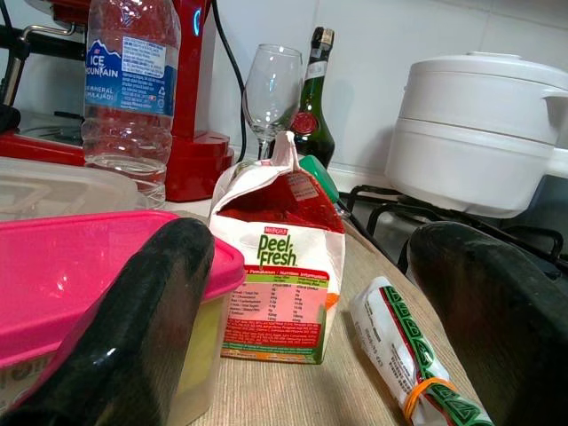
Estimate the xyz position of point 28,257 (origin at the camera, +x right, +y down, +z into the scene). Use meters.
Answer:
(-0.079, 0.015, 0.112)

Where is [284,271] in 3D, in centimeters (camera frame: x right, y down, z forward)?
(0.1, 2.7, 16.1)

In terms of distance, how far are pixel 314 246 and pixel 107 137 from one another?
0.603 feet

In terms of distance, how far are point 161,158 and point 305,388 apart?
0.203 meters

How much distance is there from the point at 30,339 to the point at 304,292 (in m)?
0.106

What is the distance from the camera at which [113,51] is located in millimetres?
240

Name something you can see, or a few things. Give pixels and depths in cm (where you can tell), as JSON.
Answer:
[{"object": "Deel Fresh carton", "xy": [280, 276], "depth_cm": 16.1}, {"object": "small wrapped packet", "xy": [404, 351], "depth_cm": 15.3}, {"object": "wine glass", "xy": [271, 89]}, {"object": "green bottle", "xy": [312, 116], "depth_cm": 49.7}]

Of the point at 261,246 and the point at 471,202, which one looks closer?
the point at 261,246

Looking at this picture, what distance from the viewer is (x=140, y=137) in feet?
0.866

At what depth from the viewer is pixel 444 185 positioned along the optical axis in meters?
0.411

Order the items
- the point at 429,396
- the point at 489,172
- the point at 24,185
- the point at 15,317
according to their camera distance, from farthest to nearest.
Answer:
the point at 489,172, the point at 24,185, the point at 429,396, the point at 15,317

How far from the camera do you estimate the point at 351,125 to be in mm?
606

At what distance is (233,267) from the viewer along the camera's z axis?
0.123m

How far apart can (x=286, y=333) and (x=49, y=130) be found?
452mm

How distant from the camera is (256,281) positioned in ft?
0.519

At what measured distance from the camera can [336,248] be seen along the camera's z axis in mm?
163

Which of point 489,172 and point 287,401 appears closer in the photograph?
point 287,401

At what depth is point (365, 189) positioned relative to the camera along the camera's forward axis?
0.495m
